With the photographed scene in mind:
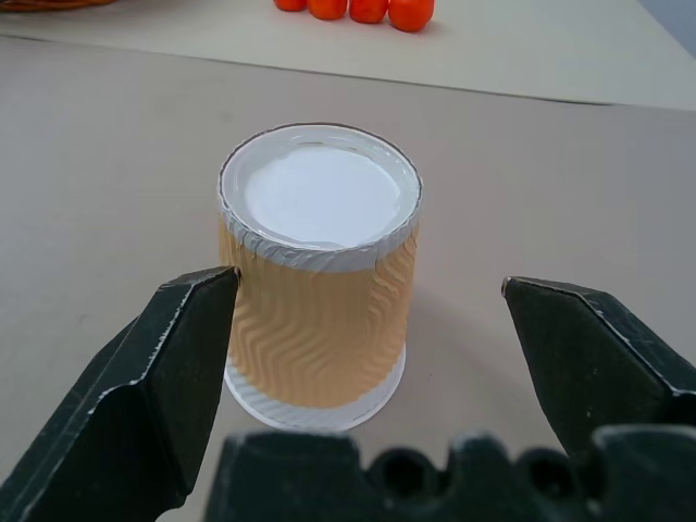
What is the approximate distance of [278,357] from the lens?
12.4cm

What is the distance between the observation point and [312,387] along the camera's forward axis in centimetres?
13.1

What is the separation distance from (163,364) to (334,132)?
0.101 metres

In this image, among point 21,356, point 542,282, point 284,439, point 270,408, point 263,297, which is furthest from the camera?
point 21,356

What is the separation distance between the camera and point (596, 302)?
7.4 centimetres

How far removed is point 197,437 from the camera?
7.0 centimetres

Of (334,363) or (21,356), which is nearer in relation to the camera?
(334,363)

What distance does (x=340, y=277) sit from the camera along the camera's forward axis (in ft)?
0.358

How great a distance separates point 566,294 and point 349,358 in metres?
0.065

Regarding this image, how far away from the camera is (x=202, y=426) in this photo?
7.3 cm

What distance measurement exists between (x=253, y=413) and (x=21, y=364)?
0.317ft

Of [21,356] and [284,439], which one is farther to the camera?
[21,356]

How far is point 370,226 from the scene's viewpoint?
4.40 inches

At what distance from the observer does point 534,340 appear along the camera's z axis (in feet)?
0.299

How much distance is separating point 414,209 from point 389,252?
0.016 meters

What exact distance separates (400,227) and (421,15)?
339 millimetres

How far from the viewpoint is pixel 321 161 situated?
12.8cm

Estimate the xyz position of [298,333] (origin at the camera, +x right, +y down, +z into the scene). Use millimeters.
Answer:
(-12, 20, 118)

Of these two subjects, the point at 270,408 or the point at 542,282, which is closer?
the point at 542,282

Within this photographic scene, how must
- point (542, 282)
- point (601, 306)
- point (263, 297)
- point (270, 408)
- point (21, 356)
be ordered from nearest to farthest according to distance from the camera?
point (601, 306)
point (542, 282)
point (263, 297)
point (270, 408)
point (21, 356)

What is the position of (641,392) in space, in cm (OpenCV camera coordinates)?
(4.3, 1.9, 6.2)

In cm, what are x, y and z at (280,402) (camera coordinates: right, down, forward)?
(-2.0, 4.6, 13.6)
